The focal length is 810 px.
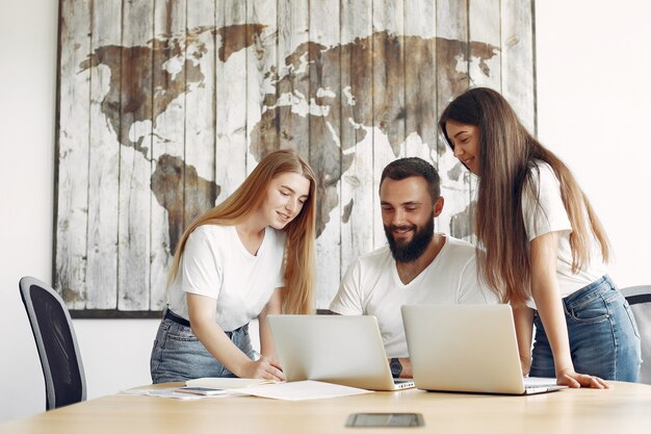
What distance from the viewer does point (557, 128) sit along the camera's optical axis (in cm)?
324

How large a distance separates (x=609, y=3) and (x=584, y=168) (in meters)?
0.68

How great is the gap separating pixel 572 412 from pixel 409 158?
1.52 meters

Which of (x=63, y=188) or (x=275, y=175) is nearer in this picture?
(x=275, y=175)

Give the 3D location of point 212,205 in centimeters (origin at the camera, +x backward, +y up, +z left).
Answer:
(-325, 5, 45)

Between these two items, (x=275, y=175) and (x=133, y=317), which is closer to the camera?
(x=275, y=175)

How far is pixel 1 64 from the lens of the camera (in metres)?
3.38

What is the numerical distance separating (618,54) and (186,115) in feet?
5.77

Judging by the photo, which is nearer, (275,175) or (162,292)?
(275,175)

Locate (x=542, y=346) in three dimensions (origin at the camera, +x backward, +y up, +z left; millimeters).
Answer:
(-2232, -354, -596)

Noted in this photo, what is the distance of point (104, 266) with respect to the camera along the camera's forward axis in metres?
3.27

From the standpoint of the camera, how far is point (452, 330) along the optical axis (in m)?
1.68

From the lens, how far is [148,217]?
3.27 meters

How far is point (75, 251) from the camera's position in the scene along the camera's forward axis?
327 centimetres

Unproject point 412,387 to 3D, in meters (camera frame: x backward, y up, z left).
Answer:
(-1.90, -0.40, -0.20)

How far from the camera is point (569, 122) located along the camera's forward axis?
3240mm

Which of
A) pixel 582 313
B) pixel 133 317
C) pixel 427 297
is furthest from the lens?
pixel 133 317

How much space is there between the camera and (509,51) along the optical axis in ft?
10.7

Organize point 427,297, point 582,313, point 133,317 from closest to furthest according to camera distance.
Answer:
1. point 582,313
2. point 427,297
3. point 133,317

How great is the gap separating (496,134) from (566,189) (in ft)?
0.76

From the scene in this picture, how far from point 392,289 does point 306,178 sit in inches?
17.3

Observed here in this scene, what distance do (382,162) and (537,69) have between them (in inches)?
28.7

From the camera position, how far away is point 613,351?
205 centimetres
